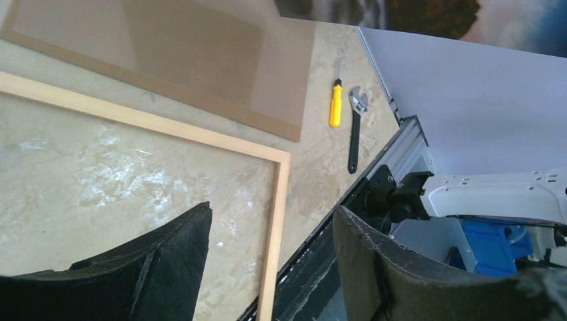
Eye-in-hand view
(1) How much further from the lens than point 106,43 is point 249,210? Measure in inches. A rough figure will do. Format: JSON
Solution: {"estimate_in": 4}
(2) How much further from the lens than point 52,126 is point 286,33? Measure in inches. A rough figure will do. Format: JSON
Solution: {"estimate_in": 8}
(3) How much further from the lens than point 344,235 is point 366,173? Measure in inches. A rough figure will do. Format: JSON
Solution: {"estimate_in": 20}
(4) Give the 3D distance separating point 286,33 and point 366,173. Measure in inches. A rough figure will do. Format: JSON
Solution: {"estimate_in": 13}
